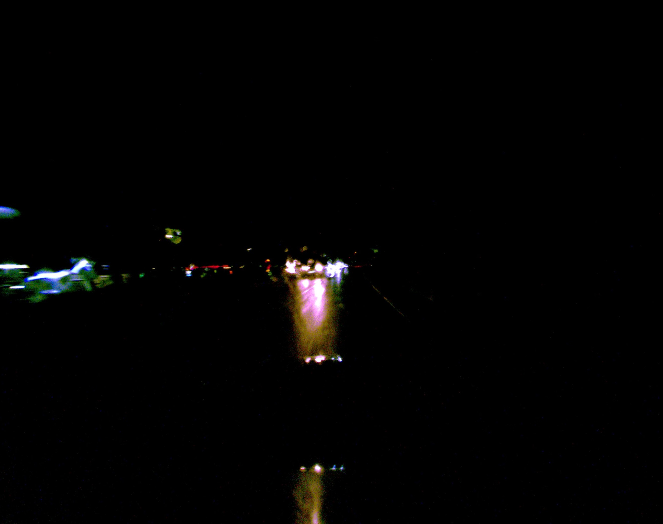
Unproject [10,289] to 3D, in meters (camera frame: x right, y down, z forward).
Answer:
(-50.80, 4.51, 38.75)

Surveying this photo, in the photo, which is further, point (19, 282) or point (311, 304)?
point (19, 282)

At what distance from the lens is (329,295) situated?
11.2m

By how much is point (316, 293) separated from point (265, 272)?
37.5 ft

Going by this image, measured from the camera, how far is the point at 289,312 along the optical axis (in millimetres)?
7606

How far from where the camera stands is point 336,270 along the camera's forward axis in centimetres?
5021

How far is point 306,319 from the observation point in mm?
6744

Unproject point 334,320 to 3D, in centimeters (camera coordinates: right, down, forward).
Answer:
(-5, 160, 677)

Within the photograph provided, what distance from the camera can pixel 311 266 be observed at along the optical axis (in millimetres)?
26641

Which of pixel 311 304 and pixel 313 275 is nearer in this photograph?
pixel 311 304

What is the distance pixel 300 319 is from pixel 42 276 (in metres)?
74.9

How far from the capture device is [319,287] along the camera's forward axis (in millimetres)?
14968

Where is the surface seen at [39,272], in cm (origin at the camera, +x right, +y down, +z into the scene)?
(-6114, 246, 5104)

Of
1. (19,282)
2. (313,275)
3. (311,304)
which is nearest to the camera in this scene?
(311,304)

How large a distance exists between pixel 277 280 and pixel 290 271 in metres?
19.9

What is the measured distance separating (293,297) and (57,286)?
26748mm

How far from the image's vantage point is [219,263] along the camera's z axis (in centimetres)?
5977

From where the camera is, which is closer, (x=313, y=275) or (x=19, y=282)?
(x=313, y=275)

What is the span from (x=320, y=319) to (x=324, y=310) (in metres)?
1.03

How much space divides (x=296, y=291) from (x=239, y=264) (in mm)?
63120

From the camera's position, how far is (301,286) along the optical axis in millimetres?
15391

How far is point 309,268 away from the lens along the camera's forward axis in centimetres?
2669

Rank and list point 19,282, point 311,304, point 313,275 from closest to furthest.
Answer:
1. point 311,304
2. point 313,275
3. point 19,282
